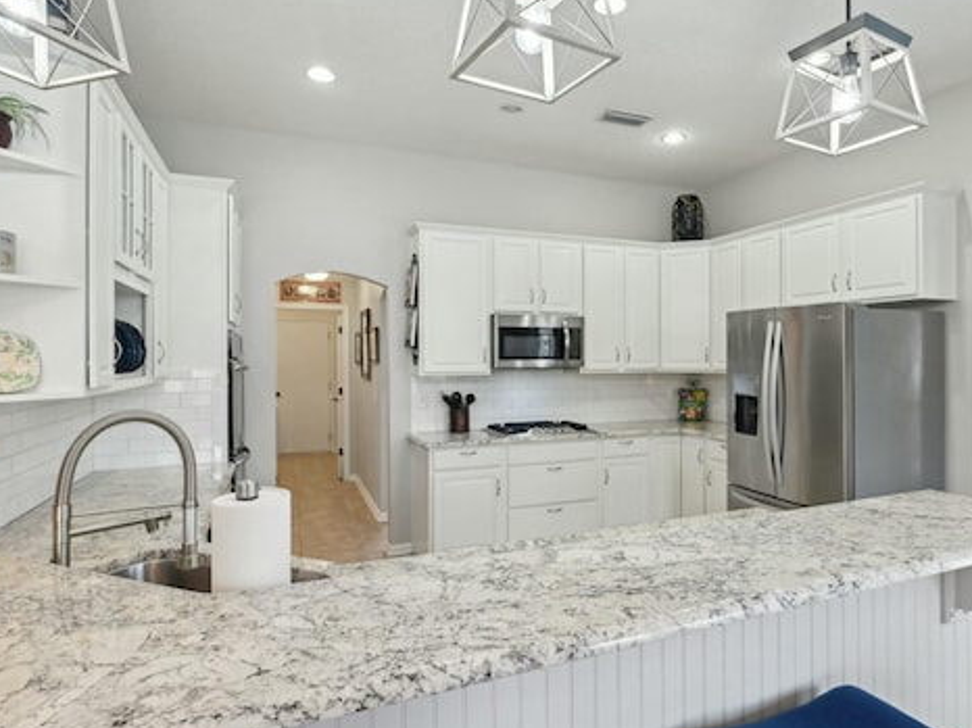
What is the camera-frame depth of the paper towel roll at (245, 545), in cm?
97.0
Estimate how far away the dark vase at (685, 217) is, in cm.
534.8
